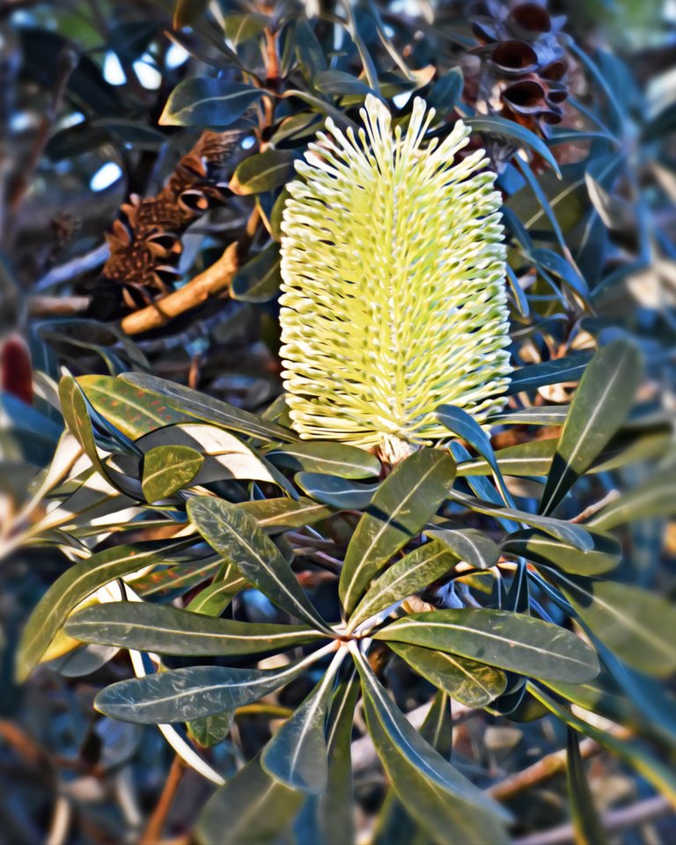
the branch at (185, 296) span across:
1.0 centimeters
nearest pick (the branch at (185, 296), the sunlit leaf at (498, 642)):
The sunlit leaf
sensor-to-green leaf at (180, 631) distance:
37.1 centimeters
